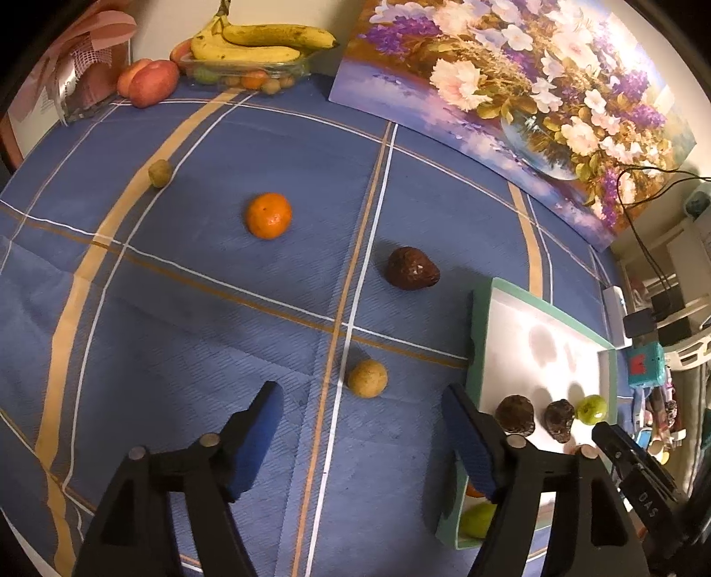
[request] Is the small round tan fruit at pixel (367, 377) nearer the camera than pixel (468, 187), or is it the reverse?
[reply] the small round tan fruit at pixel (367, 377)
[request] Is pixel (404, 337) nearer the camera than pixel (213, 286), or is it the reverse?
[reply] pixel (213, 286)
[request] Is pixel (483, 225) nearer the camera than pixel (271, 331), or is it the reverse?
[reply] pixel (271, 331)
